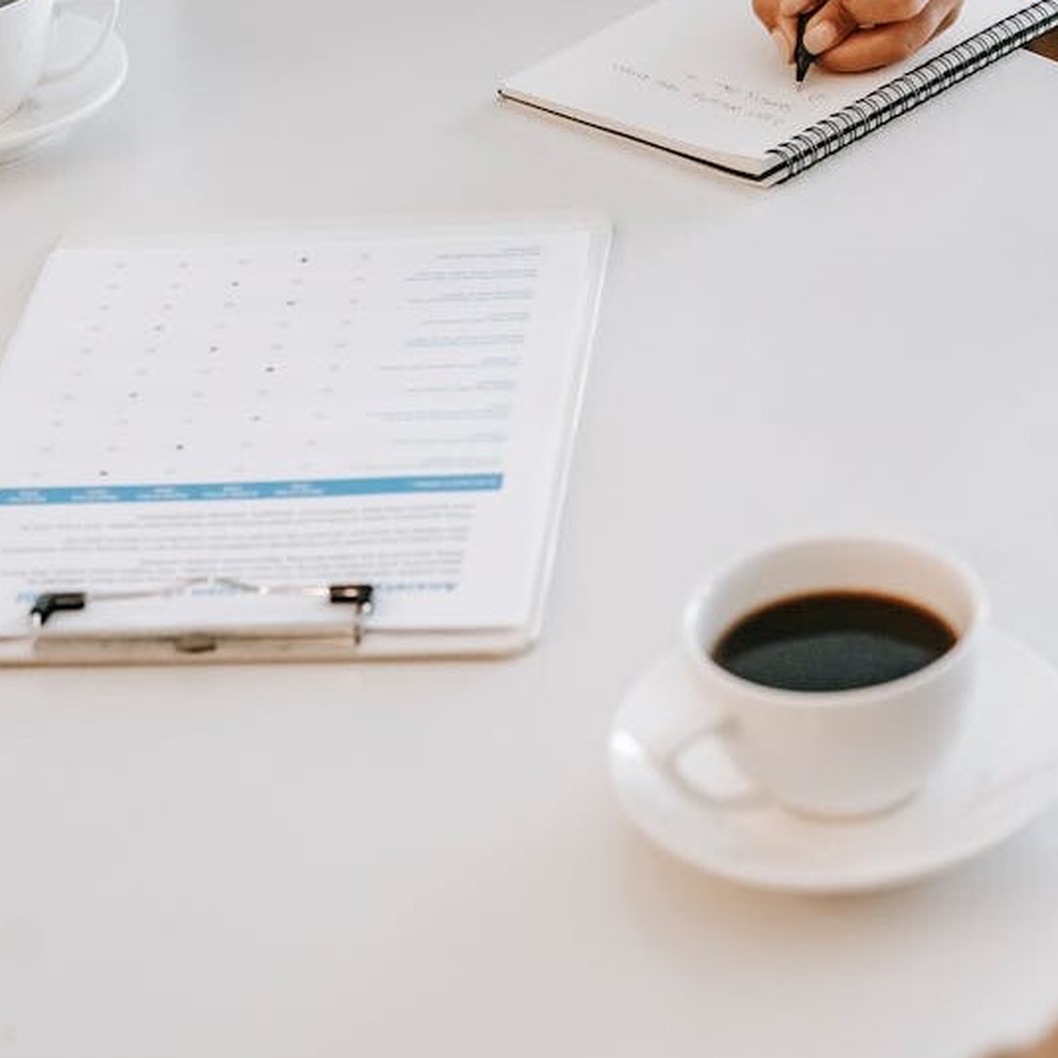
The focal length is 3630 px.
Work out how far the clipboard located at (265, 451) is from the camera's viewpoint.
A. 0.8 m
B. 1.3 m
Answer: B
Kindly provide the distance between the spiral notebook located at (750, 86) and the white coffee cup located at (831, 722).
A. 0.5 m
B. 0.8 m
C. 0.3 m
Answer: A
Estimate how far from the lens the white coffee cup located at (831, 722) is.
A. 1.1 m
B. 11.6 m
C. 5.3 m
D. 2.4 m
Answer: A
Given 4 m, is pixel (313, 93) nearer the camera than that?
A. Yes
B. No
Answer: A
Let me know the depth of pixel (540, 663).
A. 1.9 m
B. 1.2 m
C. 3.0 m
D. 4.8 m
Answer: B
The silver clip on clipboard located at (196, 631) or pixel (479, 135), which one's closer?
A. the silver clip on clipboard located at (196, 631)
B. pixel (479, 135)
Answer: A
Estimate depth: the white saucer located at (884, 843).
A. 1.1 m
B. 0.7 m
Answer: A
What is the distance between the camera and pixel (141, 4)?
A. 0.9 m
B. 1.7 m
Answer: B
